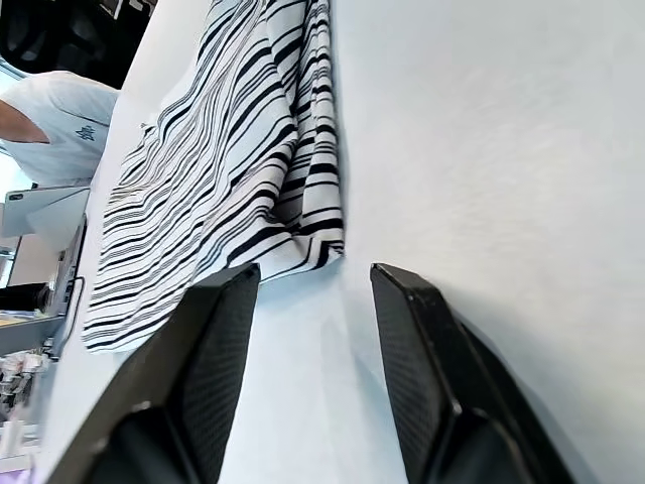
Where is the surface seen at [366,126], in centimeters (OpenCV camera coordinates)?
(1.8, -5.7, 13.2)

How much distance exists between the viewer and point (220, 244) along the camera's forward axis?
15.2 cm

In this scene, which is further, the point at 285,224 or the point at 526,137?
the point at 285,224

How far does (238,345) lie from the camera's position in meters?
0.078

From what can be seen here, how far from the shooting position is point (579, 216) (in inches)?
2.91

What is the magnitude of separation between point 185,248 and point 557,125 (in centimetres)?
21.7

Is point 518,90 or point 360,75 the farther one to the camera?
point 360,75

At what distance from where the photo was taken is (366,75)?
13.9 cm

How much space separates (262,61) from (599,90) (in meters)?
0.166

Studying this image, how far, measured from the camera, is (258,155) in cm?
16.5

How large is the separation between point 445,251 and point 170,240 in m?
0.220

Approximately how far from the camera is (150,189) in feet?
1.038

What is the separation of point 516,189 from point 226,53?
0.767ft

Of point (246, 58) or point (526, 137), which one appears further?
point (246, 58)

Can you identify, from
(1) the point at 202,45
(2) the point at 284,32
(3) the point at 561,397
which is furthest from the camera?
(1) the point at 202,45

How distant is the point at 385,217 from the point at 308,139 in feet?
0.217

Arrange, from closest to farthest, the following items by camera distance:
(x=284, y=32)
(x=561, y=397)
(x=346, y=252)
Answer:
(x=561, y=397) → (x=346, y=252) → (x=284, y=32)

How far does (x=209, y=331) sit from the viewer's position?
0.206 feet

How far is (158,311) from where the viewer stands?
8.77 inches

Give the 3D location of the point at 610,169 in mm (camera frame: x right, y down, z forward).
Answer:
(68, -21, 72)

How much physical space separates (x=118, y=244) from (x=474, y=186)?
352 mm

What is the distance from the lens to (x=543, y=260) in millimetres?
77

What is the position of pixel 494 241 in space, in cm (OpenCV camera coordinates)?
(4.8, -0.5, 8.6)
